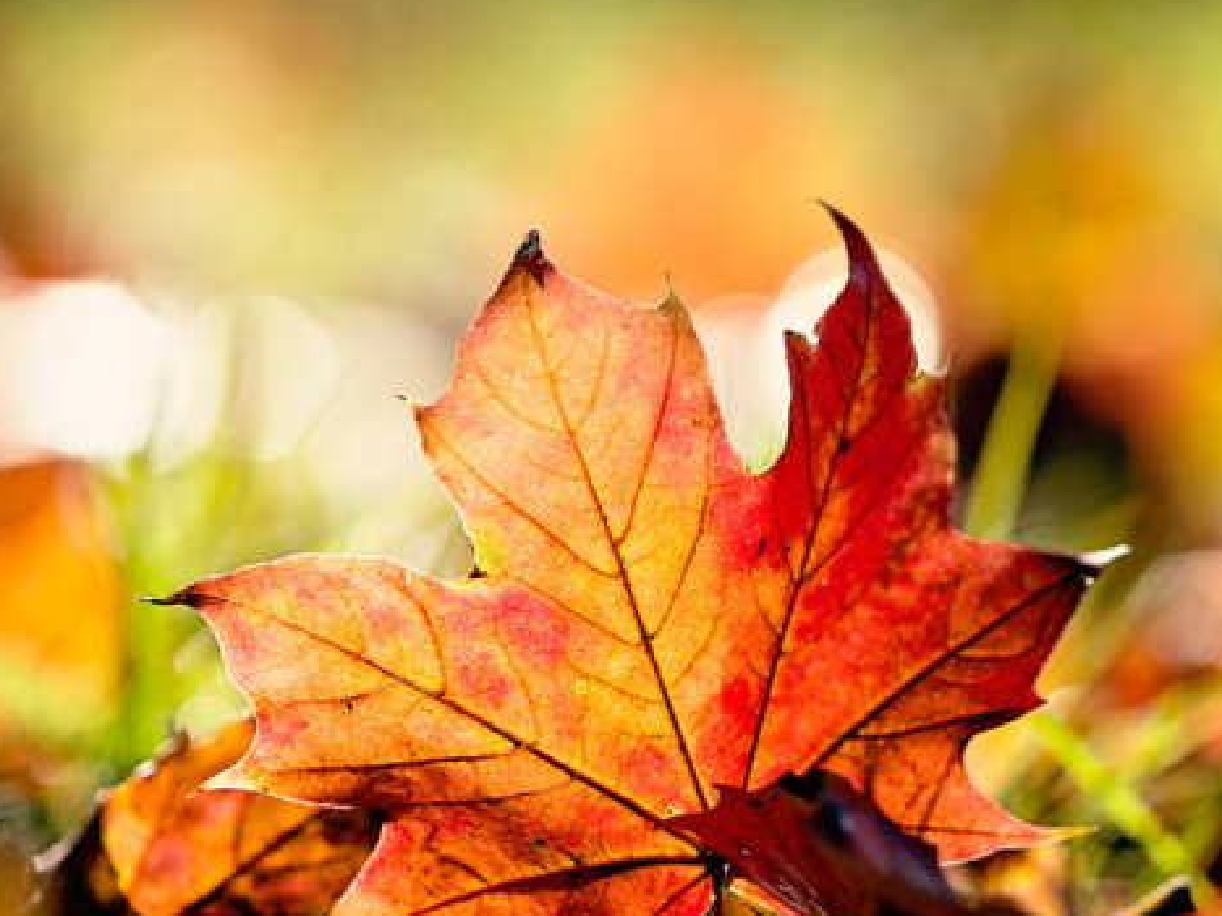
camera to the red maple leaf near (634, 637) distance pls Its depth is about 0.390 m.
